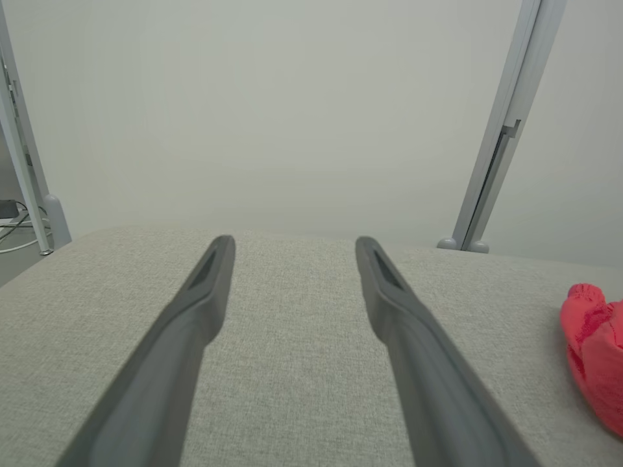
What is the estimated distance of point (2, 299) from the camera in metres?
0.301

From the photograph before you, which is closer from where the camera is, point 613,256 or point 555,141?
point 555,141

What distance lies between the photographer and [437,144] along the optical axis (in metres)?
0.645

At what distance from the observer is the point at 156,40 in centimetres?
59.9

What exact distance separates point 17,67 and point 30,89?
4.8 centimetres

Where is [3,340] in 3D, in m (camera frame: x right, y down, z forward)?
(-0.255, 0.089, 0.253)

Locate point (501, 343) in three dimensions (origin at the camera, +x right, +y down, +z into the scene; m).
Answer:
(0.159, 0.093, 0.274)

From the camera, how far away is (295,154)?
684mm

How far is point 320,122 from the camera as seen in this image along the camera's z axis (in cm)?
64.6

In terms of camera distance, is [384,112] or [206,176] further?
[206,176]

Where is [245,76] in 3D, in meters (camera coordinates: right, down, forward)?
(-0.130, -0.309, 0.617)

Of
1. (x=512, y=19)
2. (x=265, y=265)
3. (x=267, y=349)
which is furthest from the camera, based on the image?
(x=512, y=19)

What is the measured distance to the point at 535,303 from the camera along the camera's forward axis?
1.083ft

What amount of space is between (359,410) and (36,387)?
0.225m

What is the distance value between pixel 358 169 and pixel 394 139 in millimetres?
94

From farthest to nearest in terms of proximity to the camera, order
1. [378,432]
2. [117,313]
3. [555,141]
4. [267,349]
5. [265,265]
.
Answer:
[555,141] > [265,265] > [117,313] > [267,349] > [378,432]

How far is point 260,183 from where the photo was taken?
0.725 metres

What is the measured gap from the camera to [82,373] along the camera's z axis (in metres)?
0.228

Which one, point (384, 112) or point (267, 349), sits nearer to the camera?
point (267, 349)

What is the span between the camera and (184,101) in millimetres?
651

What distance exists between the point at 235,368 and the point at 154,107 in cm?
62.7

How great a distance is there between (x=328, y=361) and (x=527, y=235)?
0.676 m

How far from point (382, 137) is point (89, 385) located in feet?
1.981
